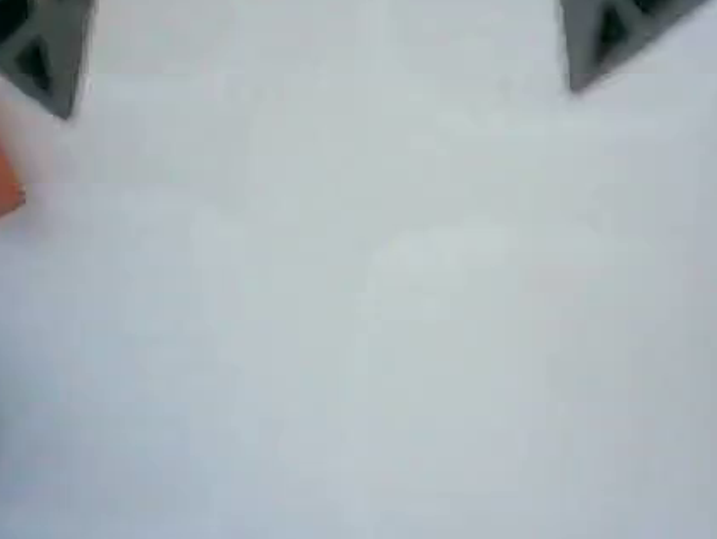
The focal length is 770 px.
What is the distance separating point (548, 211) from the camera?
25.6 cm

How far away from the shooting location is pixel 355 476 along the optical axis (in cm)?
24.8

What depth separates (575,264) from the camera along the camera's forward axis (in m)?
0.26

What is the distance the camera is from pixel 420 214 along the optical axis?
0.835ft

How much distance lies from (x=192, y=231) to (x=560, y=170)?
0.401 feet

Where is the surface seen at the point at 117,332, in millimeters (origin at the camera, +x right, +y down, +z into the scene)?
(-79, 21, 248)

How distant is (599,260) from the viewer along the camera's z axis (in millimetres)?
256

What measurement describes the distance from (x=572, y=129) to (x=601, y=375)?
80mm

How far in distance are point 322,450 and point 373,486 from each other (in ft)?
0.06

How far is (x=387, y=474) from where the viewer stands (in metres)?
0.25

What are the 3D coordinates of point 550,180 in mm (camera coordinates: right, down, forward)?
(62, -29, 257)

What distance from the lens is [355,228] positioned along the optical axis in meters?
0.25

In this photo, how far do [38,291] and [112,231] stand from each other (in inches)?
1.21

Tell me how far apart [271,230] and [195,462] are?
0.08m

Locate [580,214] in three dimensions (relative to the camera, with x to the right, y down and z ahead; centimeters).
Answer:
(7.2, -1.8, 25.7)

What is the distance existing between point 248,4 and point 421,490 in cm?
16.9

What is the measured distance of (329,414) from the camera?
249 millimetres

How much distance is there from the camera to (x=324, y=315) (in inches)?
9.91
